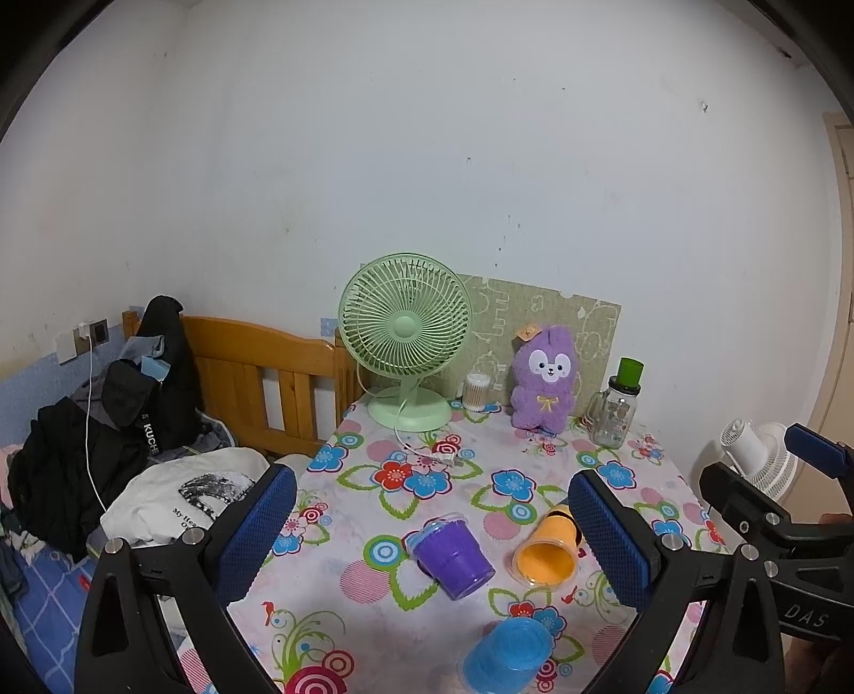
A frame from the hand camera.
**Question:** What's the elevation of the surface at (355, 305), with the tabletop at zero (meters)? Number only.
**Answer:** 0.234

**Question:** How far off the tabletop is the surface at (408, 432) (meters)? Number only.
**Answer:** 0.000

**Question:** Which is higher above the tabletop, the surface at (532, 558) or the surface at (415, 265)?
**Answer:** surface at (415, 265)

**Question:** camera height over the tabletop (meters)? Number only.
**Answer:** 0.332

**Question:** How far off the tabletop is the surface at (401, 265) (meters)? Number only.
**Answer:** 0.304

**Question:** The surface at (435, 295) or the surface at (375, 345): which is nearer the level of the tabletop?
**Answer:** surface at (375, 345)

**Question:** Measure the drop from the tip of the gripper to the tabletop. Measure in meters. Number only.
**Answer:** 0.253

